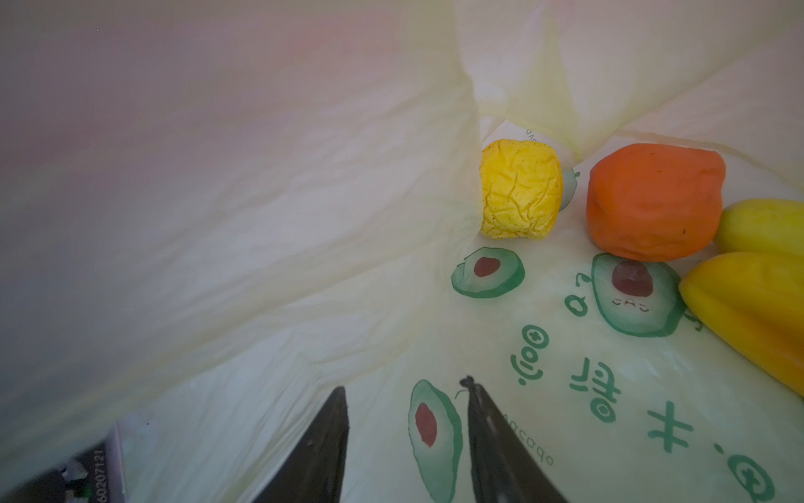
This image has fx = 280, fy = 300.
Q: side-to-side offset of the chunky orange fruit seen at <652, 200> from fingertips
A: right 16.0 cm
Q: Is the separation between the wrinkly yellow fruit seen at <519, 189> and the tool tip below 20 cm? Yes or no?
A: yes
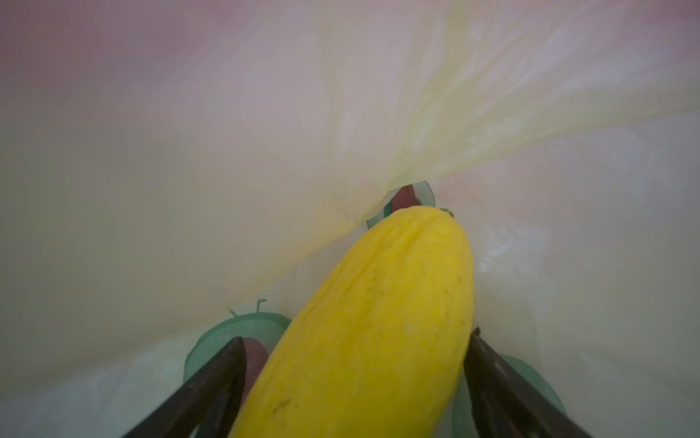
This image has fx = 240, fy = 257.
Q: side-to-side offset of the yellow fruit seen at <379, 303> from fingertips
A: right 0.9 cm
